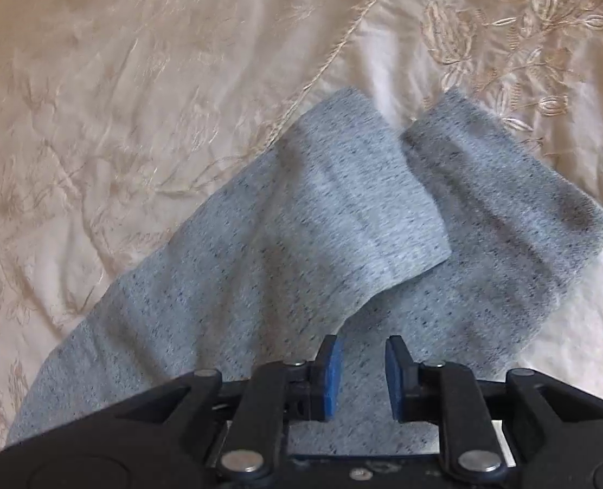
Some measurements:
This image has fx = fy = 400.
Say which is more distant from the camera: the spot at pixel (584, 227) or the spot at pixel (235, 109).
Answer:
The spot at pixel (235, 109).
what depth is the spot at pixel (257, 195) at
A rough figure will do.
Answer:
Roughly 0.24 meters.
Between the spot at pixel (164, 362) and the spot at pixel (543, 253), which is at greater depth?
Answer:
The spot at pixel (164, 362).
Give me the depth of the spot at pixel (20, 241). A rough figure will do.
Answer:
Roughly 0.35 meters.
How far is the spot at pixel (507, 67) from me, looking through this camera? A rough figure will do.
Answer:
Roughly 0.21 meters.
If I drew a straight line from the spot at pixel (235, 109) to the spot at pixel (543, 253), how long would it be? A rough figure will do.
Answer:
Roughly 0.22 meters.
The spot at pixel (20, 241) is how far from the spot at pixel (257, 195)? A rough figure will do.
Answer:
Roughly 0.29 meters.
